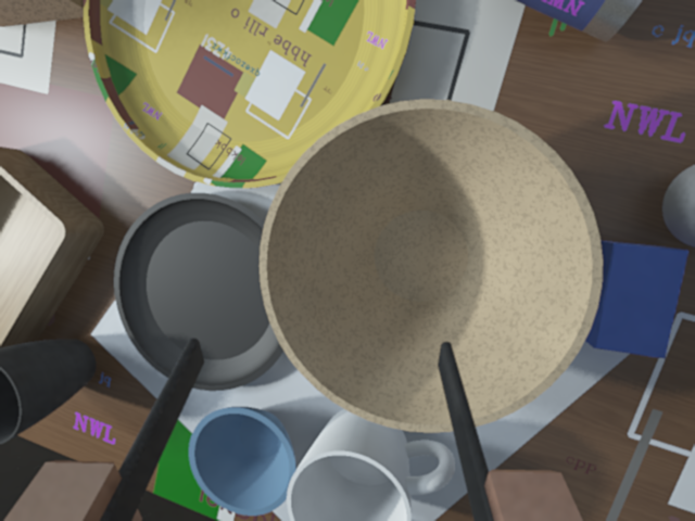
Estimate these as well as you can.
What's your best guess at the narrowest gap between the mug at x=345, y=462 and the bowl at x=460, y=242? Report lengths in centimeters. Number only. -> 3.6
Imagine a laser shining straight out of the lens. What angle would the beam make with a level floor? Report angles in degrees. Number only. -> 76
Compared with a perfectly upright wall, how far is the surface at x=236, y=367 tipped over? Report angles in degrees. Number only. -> 64
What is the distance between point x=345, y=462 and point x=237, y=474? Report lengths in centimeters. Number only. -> 8.7
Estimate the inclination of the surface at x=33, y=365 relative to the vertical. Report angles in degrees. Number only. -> 4
